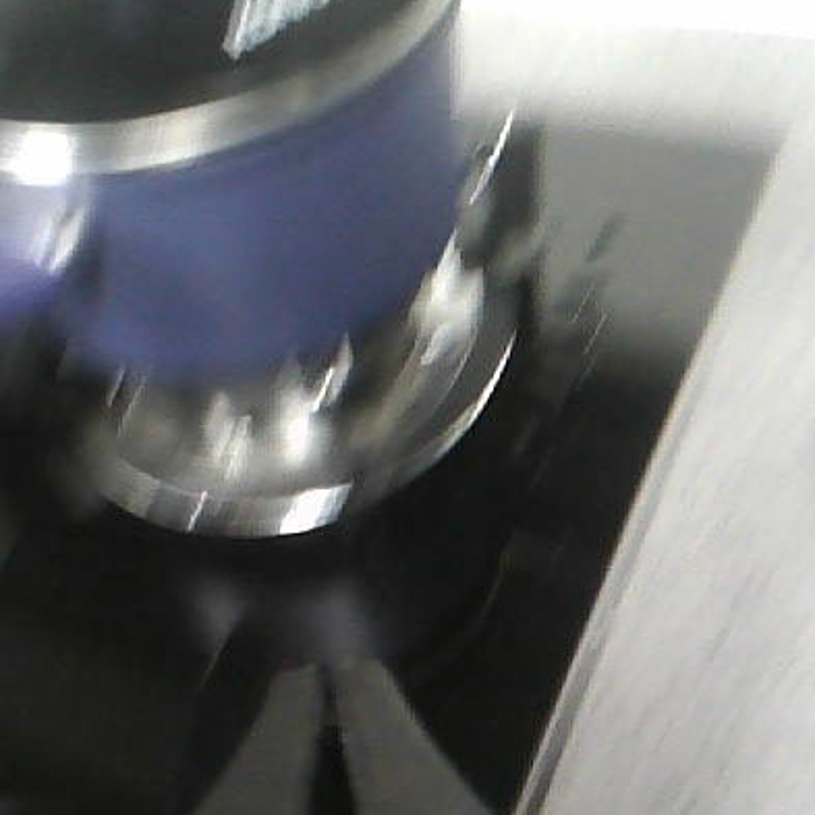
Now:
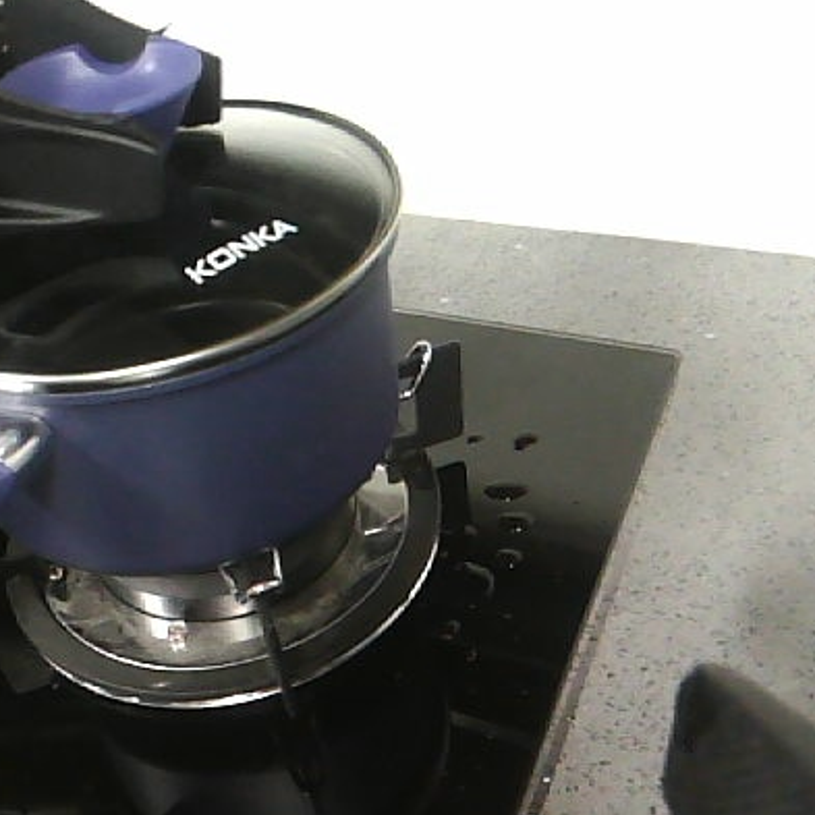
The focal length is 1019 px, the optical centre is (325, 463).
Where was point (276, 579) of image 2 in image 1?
[333, 392]
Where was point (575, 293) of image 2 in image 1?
[656, 84]
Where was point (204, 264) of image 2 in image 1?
[242, 35]
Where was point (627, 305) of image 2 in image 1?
[714, 95]
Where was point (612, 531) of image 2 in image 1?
[691, 343]
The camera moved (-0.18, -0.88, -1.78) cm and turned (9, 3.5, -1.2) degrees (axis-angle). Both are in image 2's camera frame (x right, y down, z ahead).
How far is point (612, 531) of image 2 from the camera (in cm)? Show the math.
Match in image 1: (691, 343)
Lens distortion: small
Without the rotation = (691, 343) rotated by (-9, -3.5, 1.2) degrees = (621, 511)
Disparity in y = 511 - 531 = -20 px
Pixels from centre = 511 - 463 = 48 px
Depth = (focal length * move down - pixels from centre * move ahead) / disparity = (1019 * (-0.88) - 48 * (-1.78)) / (-20) = (-896.72 - (-85.44)) / (-20) = -811.28 / (-20) = 40.6 cm
